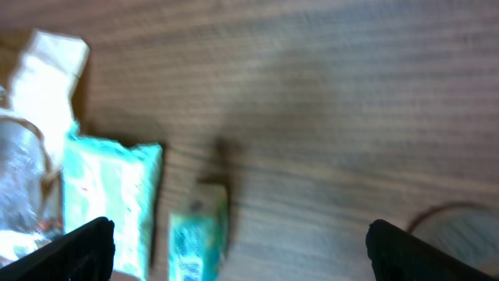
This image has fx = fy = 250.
For the fingertips to be even with the flat teal packet near (x=105, y=194), the arm must advance 8.1 centimeters.
From the end effector fingertips to the green-lidded jar near (x=460, y=226) it is 12.7 centimeters.
Centering the claw on the small teal pack near (x=198, y=233) means moving it 2.8 centimeters left and 3.9 centimeters down.
